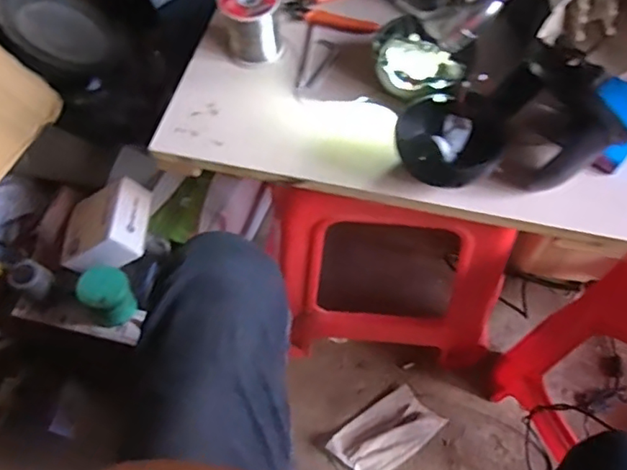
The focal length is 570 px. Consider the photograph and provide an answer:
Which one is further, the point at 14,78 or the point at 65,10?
the point at 65,10

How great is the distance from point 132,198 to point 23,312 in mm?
229

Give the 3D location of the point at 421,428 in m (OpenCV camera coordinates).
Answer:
(0.168, 0.302, 0.868)

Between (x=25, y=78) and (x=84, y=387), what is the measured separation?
44.4cm

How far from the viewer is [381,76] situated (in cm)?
61.0

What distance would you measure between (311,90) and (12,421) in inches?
25.32

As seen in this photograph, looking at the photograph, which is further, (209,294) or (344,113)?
(344,113)

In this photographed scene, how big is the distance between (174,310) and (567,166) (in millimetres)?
386

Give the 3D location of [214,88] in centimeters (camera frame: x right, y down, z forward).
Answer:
(-11.0, -16.3, 64.1)

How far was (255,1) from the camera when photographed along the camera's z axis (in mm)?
615

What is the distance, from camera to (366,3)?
704mm

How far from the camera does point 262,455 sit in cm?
48.7

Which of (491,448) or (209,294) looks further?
(491,448)

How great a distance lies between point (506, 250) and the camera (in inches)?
26.82

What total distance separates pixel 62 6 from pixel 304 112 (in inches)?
25.13

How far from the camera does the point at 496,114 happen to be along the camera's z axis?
0.58m

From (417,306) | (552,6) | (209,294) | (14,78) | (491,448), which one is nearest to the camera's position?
(209,294)

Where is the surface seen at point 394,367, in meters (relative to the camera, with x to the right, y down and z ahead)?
(0.135, 0.222, 0.938)

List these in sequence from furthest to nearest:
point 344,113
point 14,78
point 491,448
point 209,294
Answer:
point 491,448, point 14,78, point 344,113, point 209,294

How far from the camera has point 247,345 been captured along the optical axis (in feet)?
1.58

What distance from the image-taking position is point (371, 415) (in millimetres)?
883

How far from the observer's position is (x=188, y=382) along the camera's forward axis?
1.533 ft

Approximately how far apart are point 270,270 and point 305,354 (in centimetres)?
48.5
